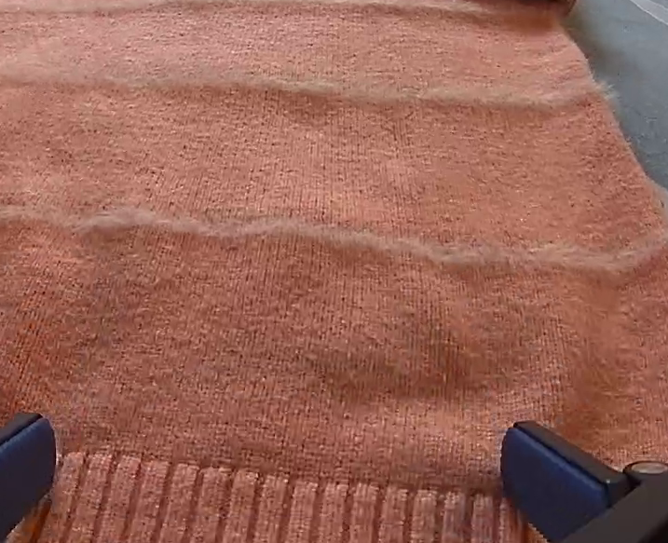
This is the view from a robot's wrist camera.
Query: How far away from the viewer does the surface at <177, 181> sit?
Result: Roughly 22.1cm from the viewpoint.
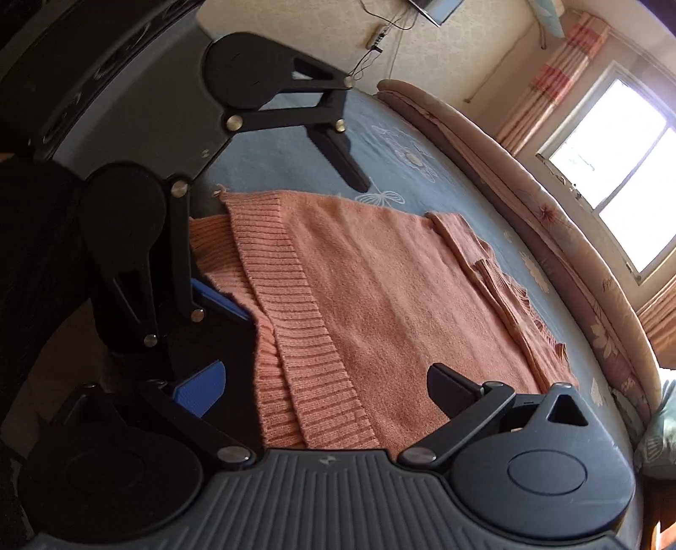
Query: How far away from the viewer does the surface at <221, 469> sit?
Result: Roughly 5.4cm from the viewpoint.
